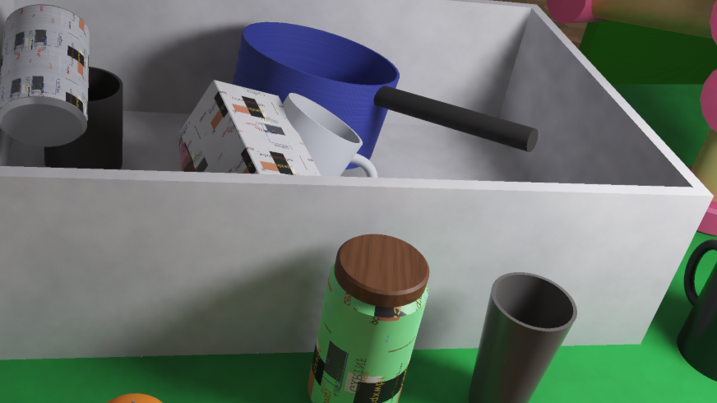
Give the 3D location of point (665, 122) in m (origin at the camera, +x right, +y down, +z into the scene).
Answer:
(0.441, -0.113, 1.189)

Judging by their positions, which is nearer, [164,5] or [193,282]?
[193,282]

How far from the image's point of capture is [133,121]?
94.6cm

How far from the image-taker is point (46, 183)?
1.819 ft

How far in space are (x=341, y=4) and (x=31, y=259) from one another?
486 millimetres

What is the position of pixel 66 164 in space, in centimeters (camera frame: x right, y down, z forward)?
(-28.9, -3.7, 82.1)

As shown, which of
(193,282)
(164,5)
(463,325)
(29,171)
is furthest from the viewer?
(164,5)

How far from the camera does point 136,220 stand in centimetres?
58.5

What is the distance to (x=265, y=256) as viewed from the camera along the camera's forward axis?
627 millimetres

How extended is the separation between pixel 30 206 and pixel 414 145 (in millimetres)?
536

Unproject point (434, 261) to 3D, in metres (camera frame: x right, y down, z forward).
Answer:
(0.061, 0.048, 0.664)

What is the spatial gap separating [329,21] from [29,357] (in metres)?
0.498

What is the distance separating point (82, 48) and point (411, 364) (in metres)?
0.407

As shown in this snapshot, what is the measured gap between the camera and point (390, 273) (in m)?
0.578

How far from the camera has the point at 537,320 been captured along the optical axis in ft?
2.170

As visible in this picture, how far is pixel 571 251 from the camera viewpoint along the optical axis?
688 millimetres

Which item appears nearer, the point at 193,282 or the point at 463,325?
the point at 193,282

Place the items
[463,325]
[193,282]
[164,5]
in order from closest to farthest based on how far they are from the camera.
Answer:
1. [193,282]
2. [463,325]
3. [164,5]

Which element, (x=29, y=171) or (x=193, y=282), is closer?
(x=29, y=171)

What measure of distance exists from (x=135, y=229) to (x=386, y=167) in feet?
1.369

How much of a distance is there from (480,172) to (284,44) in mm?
273

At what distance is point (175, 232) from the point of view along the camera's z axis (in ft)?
1.963

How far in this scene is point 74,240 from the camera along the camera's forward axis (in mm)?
585
